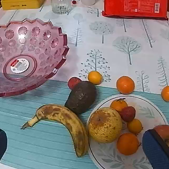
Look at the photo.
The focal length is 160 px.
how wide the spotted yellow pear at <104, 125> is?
6.8 centimetres
